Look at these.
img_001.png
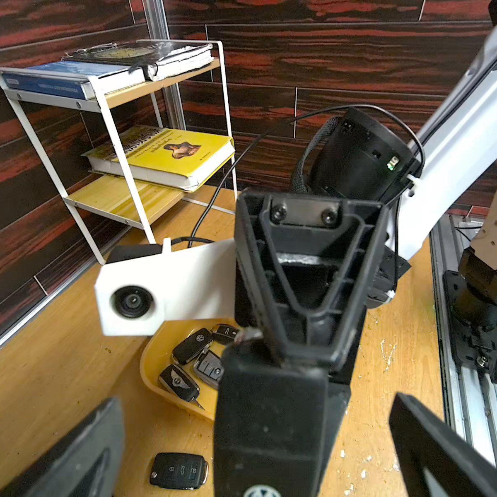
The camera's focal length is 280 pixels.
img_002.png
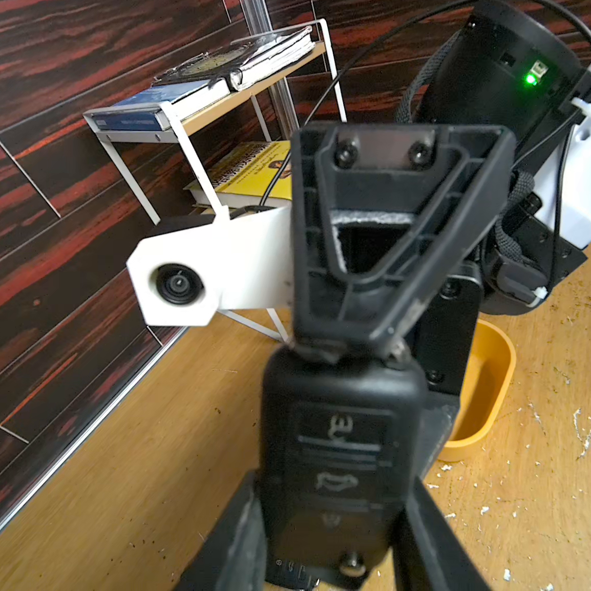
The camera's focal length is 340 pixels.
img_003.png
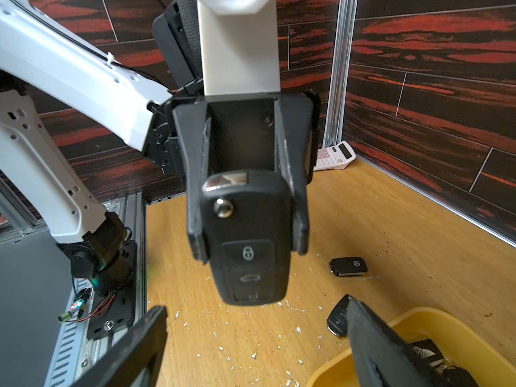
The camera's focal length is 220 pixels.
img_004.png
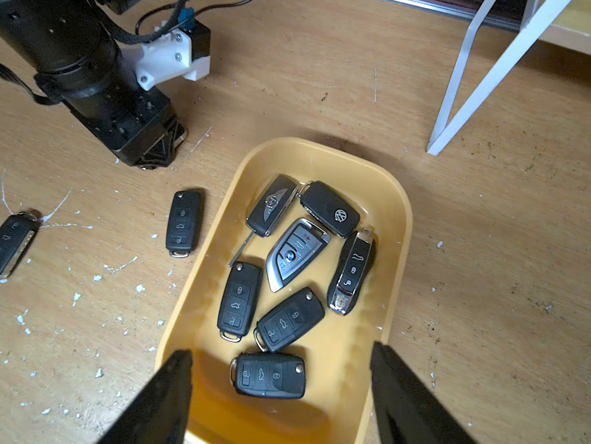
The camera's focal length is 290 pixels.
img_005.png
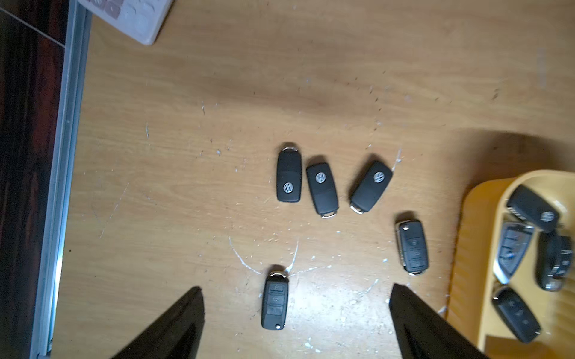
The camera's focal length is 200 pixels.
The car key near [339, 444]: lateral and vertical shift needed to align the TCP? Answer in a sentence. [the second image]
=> Pointing the fingers straight at the car key near [339, 444] calls for a shift of 0.4 centimetres right and 2.8 centimetres up.
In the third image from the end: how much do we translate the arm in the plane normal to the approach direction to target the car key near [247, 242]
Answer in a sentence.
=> For a straight-on approach to the car key near [247, 242], shift the end effector 0.2 centimetres left and 3.4 centimetres up.
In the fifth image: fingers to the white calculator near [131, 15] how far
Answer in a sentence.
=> From the fingertips, the distance to the white calculator near [131, 15] comes to 37.6 centimetres.
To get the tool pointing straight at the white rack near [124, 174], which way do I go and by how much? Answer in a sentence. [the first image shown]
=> Before approaching the white rack near [124, 174], the arm must first move 17.9 centimetres left and 0.3 centimetres up.
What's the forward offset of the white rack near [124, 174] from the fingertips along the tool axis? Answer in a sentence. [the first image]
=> Depth-wise, along the approach, the white rack near [124, 174] lies in front of the fingers by 33.0 centimetres.
